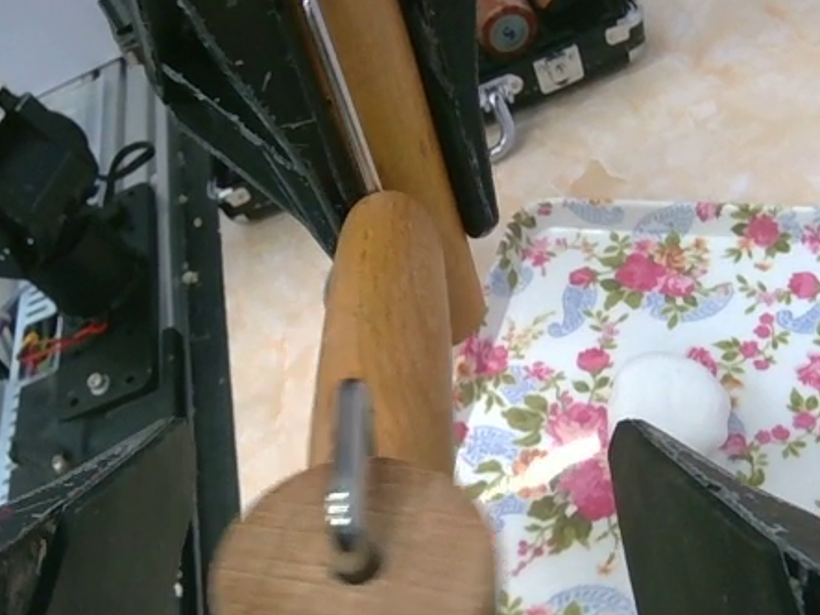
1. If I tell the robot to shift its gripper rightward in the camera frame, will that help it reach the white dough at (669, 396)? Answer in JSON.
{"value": "yes"}
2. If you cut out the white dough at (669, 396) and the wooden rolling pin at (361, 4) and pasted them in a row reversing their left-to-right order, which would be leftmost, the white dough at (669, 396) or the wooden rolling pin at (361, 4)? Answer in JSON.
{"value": "the white dough"}
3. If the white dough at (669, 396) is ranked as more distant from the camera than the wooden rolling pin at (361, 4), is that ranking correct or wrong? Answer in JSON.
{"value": "correct"}
